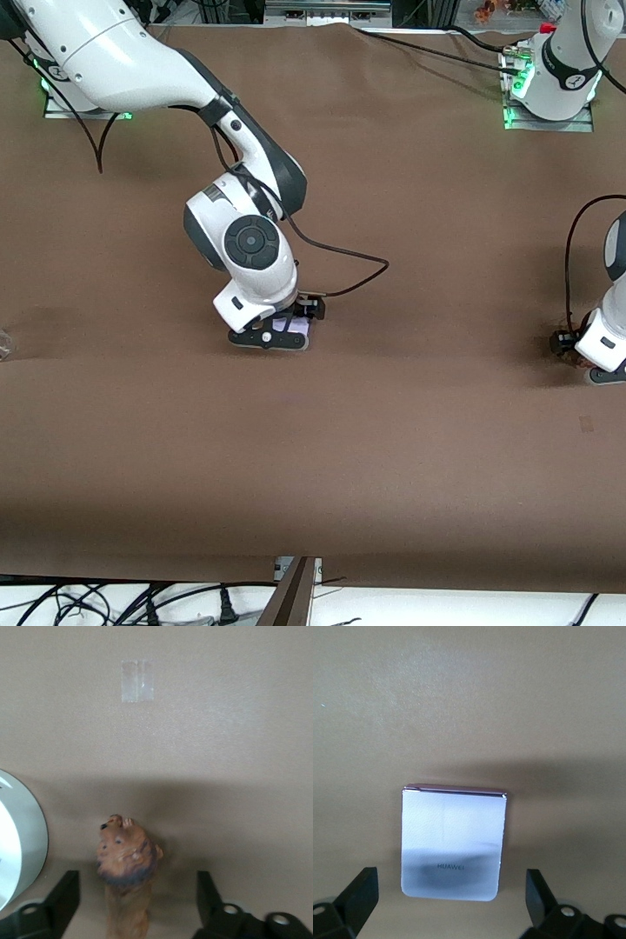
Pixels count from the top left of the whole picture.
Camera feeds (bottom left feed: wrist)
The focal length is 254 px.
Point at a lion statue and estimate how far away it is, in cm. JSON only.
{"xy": [128, 868], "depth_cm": 12.3}
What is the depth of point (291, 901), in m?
0.194
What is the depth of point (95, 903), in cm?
20.6
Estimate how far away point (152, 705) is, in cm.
18.4
